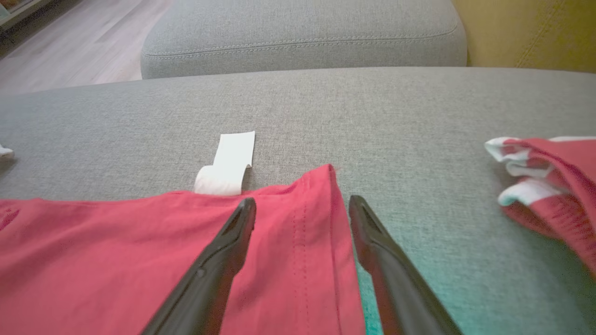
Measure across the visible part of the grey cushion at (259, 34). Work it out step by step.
Physical span ≈ 50.0 cm
Edge pixels: (146, 39), (462, 27)
Apparent span = √((462 - 146)² + (39 - 27)²) = 316 px
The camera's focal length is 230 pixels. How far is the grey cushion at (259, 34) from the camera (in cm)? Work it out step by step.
Distance = focal length × physical span / apparent span = 230 × 50.0 / 316 = 36.4 cm
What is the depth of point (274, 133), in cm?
16.2
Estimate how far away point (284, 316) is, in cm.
9.4
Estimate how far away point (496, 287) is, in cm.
9.6
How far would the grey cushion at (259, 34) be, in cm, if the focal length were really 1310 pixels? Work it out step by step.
Distance = focal length × physical span / apparent span = 1310 × 50.0 / 316 = 207.3 cm
